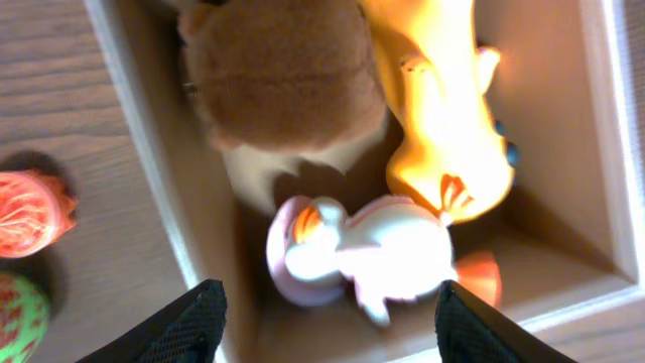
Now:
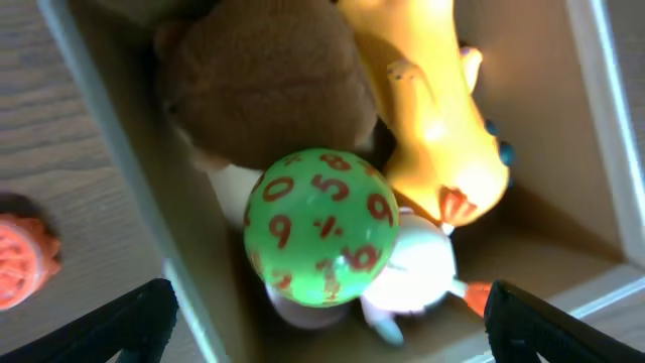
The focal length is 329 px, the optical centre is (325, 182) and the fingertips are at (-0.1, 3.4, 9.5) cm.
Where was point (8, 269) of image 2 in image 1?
[28, 219]
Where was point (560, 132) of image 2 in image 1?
[564, 139]
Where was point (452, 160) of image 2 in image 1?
[456, 152]
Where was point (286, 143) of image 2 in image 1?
[294, 132]
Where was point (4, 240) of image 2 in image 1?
[26, 193]
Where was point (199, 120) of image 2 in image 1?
[216, 104]
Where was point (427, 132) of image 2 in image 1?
[433, 123]
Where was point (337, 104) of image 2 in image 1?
[345, 98]
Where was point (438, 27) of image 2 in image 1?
[455, 23]
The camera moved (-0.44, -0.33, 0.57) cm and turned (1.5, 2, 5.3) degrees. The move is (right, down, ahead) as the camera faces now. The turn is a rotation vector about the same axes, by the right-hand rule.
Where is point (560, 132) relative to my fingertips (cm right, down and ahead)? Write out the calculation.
In image 1: (564, 139)
Lens distortion: small, but there's too little parallax to triangulate reliably
Estimated depth ≈ 15.6 cm
Right of the camera ≈ 11.3 cm
Down from the camera ≈ -2.4 cm
From the fingertips = (right, down, depth) - fingertips = (11.3, -2.4, 15.6) - (-0.1, 3.4, 9.5) = (11.4, -5.8, 6.1) cm
If I closed now, would that point be between the fingertips? no
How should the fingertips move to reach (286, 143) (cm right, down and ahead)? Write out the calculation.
In image 1: (294, 132)
Lens distortion: small
Corrected for the turn = (294, 132) rotated by (-1.5, -2, -5.3) degrees = (278, 144)
Shift in x = 278 - 286 = -8 px, too small to triangulate
Estimated depth ≈ 13.8 cm
Right of the camera = (x - centre x) · depth / focal length = (286 - 325) · 13.8 / 329 = -1.6 cm
Down from the camera = (y - centre y) · depth / focal length = (143 - 182) · 13.8 / 329 = -1.6 cm
From the fingertips = (right, down, depth) - fingertips = (-1.6, -1.6, 13.8) - (-0.1, 3.4, 9.5) = (-1.5, -5.0, 4.3) cm
If I closed now, would that point be between the fingertips? no
